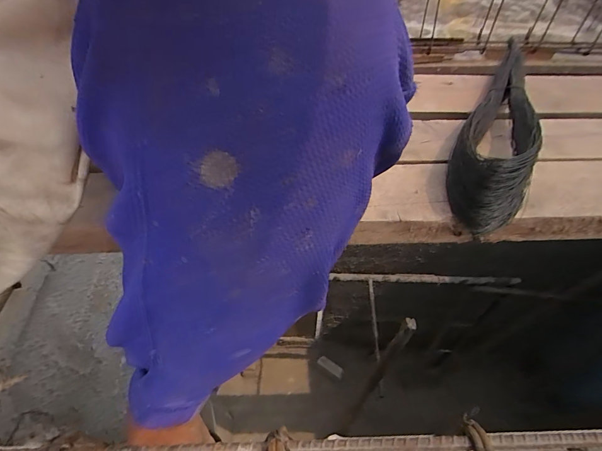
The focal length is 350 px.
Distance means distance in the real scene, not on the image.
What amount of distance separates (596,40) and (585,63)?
24.8 cm

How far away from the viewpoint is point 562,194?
18.53 inches

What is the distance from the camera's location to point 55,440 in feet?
0.961

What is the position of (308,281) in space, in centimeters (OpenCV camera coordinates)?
(0.3, 2.3, 14.7)

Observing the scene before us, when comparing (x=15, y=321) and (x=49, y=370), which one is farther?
(x=49, y=370)

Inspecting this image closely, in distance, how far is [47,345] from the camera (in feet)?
2.659

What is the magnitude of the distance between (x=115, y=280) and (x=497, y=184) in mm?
1083

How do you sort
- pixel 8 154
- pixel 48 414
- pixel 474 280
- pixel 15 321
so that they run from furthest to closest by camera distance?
1. pixel 474 280
2. pixel 48 414
3. pixel 15 321
4. pixel 8 154

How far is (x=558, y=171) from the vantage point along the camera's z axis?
533 millimetres

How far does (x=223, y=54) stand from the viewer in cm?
8.9

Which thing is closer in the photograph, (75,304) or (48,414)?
(48,414)

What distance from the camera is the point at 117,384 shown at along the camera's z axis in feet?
3.664

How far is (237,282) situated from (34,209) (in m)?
0.145

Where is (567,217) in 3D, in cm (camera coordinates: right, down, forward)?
(32.4, -1.0, 43.2)

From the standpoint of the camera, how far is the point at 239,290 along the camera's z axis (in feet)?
0.432

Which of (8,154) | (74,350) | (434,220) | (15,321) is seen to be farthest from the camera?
(74,350)

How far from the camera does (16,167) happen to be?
194mm

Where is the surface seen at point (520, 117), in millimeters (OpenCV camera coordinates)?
(324, -159, 522)

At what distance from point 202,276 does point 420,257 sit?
96.02 inches

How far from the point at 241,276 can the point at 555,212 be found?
46.7 centimetres

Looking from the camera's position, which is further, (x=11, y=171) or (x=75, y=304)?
(x=75, y=304)

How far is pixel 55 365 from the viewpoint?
0.833 m

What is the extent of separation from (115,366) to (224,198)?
123.8cm
